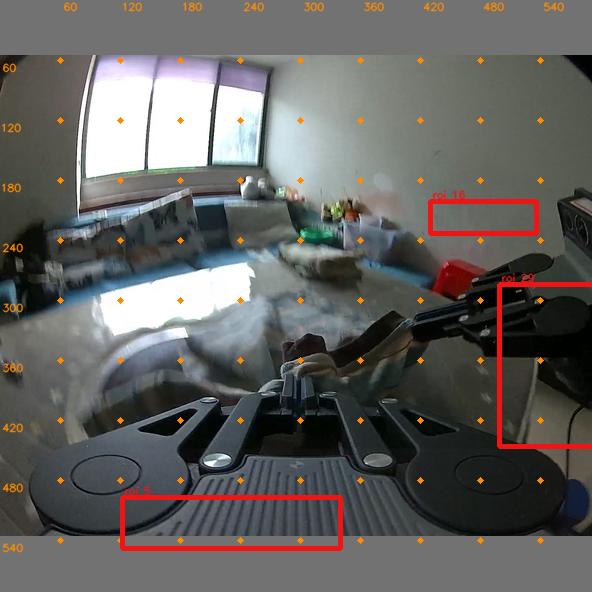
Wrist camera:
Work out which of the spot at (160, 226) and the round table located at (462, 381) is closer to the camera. round table located at (462, 381)
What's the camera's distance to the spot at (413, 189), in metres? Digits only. 1.75
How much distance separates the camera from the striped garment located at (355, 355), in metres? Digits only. 0.21
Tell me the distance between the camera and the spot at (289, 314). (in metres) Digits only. 0.47
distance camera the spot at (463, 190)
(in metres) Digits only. 1.47
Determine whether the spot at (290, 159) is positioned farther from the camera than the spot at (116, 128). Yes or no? yes
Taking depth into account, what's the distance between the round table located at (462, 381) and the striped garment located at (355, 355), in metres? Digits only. 0.25
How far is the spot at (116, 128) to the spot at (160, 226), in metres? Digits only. 1.42
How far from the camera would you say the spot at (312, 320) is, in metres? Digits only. 0.46
